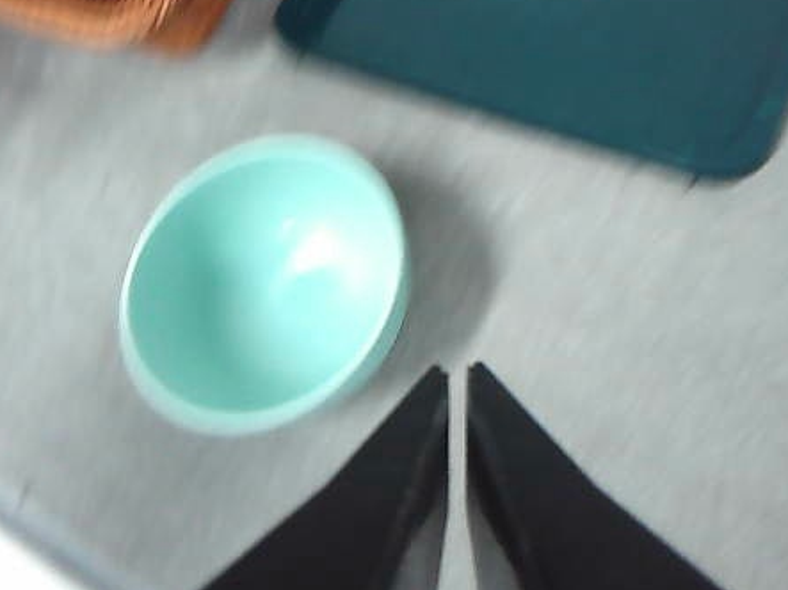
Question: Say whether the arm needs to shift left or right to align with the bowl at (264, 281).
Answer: left

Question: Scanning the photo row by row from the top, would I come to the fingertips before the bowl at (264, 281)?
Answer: no

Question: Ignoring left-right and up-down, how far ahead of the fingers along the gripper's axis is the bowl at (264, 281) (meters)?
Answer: 0.234

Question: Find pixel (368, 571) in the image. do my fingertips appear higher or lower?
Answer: higher

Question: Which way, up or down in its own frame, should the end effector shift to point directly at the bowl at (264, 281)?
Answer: down

